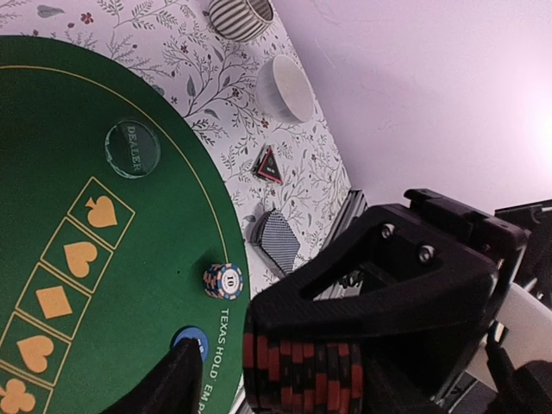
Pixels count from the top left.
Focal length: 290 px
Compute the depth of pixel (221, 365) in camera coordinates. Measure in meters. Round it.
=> 0.31 m
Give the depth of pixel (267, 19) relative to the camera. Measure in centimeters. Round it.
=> 41 cm
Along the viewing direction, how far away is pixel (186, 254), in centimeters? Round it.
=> 30 cm
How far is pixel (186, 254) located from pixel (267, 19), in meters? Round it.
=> 0.37 m
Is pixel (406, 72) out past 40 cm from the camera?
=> Yes
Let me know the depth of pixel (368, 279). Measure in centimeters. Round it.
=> 12 cm
